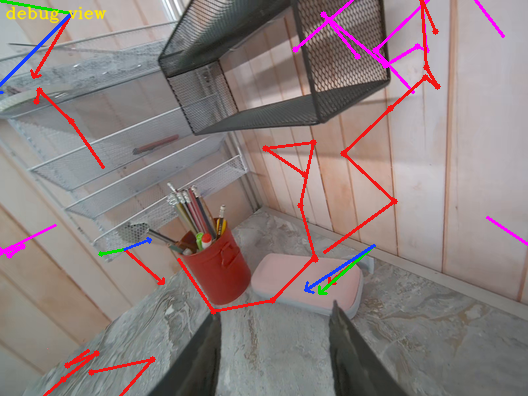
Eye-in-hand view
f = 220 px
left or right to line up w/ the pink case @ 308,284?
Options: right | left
right
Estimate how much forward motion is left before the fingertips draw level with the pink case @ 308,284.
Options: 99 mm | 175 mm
175 mm
